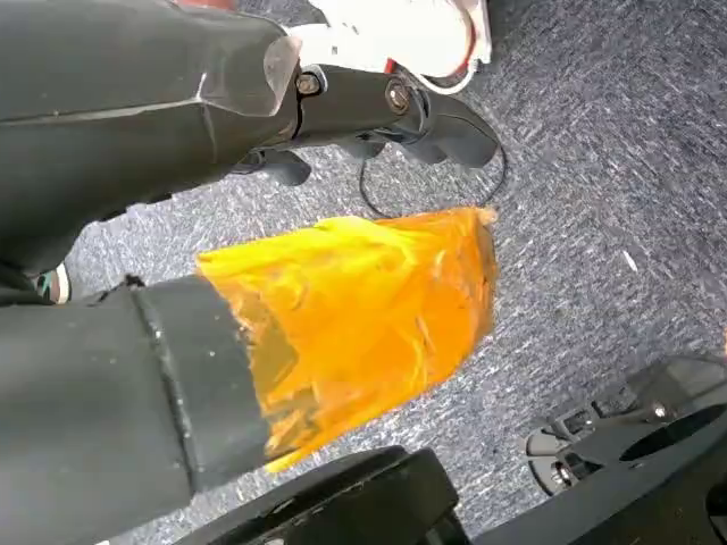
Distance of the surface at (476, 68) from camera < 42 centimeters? no
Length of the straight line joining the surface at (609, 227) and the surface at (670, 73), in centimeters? About 19.0 centimeters.
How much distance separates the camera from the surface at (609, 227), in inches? 22.7 inches, roughly.
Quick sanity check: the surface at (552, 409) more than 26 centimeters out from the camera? yes
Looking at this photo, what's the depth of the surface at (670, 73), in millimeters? Roughly 554 millimeters.
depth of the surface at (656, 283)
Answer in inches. Roughly 21.3 inches from the viewpoint.
